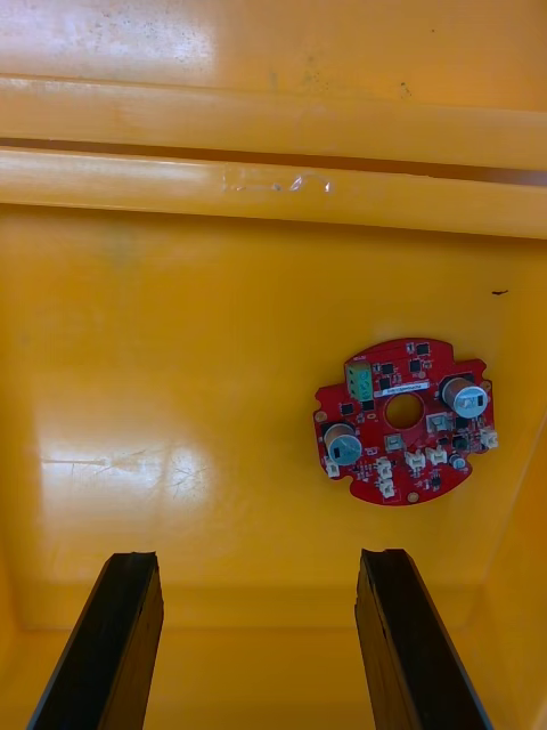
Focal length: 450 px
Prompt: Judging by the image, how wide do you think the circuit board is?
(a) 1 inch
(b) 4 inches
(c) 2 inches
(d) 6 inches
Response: b

